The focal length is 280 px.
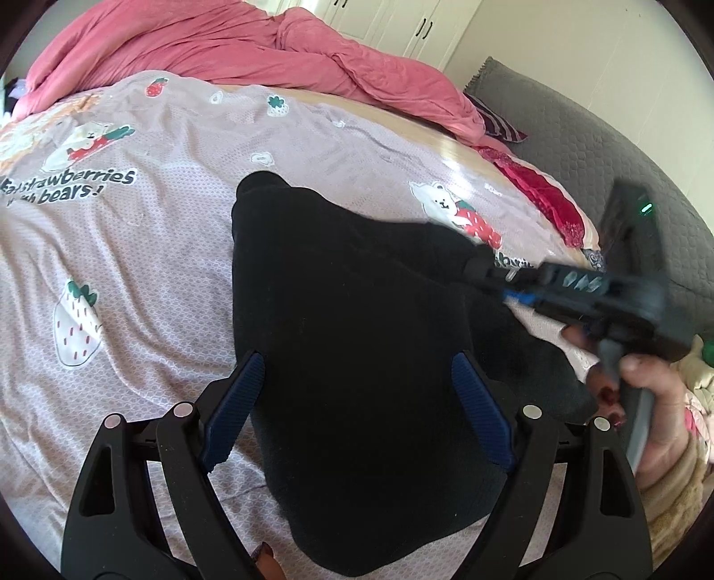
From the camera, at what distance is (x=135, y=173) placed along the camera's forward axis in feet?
0.666

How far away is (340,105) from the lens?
26.61 inches

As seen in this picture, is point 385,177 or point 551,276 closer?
point 551,276

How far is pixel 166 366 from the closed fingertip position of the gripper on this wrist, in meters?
0.115

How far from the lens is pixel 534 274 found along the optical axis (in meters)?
0.149

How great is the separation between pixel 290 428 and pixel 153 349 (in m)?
0.104

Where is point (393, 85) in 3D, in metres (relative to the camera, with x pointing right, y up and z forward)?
(0.132, 0.707, 0.787)

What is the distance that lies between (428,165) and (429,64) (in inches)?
96.12

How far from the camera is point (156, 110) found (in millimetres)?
286

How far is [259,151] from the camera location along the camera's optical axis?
30.9cm

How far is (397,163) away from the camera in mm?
447

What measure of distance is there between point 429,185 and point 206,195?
0.344 m

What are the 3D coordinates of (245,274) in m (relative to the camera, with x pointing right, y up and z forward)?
(-0.065, 0.006, 0.152)

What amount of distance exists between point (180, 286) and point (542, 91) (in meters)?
1.913

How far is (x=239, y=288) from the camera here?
151mm

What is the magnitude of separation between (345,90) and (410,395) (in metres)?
0.959

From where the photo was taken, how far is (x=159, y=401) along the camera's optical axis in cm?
11.6

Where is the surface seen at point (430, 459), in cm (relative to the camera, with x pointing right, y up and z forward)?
(3.5, -8.2, 10.7)

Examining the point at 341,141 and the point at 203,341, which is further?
the point at 341,141

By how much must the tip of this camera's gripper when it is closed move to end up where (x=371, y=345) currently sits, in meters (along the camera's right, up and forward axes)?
(0.007, 0.005, 0.003)

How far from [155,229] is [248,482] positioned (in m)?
0.202

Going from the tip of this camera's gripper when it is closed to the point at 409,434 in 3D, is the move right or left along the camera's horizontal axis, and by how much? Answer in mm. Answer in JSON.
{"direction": "right", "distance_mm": 25}

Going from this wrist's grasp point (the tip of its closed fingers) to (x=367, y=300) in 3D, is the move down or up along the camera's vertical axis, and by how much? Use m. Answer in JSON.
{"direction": "up", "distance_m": 0.026}

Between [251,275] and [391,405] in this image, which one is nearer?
[391,405]

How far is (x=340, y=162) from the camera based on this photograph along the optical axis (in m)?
0.370

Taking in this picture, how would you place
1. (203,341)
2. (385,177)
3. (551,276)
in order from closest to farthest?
(551,276) → (203,341) → (385,177)

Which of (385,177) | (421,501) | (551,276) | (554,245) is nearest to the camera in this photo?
(421,501)
